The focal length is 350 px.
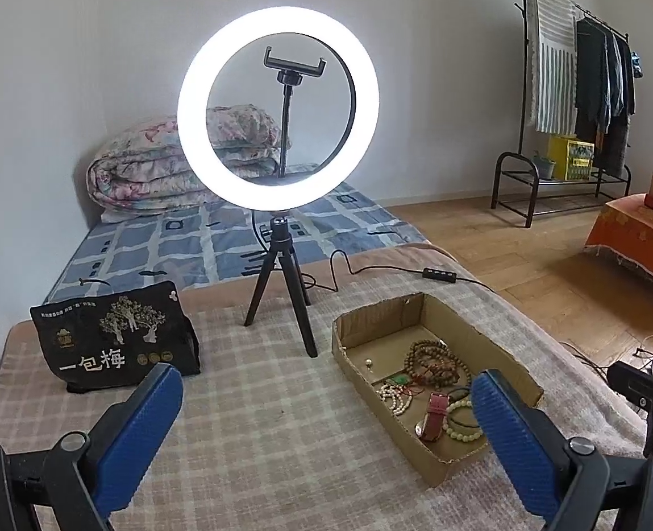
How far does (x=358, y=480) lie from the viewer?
328 mm

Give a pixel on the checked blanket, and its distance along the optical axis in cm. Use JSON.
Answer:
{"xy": [266, 480], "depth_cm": 32.8}

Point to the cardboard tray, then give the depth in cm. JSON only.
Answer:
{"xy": [510, 360], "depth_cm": 39.3}

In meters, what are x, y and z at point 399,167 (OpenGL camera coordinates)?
(0.429, 0.572, -1.966)

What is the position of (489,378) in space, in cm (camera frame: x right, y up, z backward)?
(5.3, -3.6, -10.0)

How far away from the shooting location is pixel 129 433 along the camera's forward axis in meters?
0.07

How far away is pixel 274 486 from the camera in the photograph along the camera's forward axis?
0.32 m

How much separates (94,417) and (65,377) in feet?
0.27

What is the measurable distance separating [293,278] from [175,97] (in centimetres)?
135.6

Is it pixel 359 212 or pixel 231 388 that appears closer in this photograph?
pixel 231 388

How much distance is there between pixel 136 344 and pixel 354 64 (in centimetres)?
47.2

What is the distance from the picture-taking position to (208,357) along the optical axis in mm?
505

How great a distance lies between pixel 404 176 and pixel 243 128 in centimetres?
116.1

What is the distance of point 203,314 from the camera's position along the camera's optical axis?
605 mm

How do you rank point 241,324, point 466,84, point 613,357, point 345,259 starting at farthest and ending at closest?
1. point 466,84
2. point 613,357
3. point 345,259
4. point 241,324

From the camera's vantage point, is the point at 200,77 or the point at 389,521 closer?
the point at 389,521

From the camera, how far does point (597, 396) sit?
1.230 ft

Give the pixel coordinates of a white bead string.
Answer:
(394, 397)

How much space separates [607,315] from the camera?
1037 mm

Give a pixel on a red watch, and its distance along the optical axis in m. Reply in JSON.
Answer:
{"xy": [433, 414], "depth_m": 0.335}

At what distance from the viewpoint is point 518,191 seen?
2227mm

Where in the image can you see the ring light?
(277, 107)
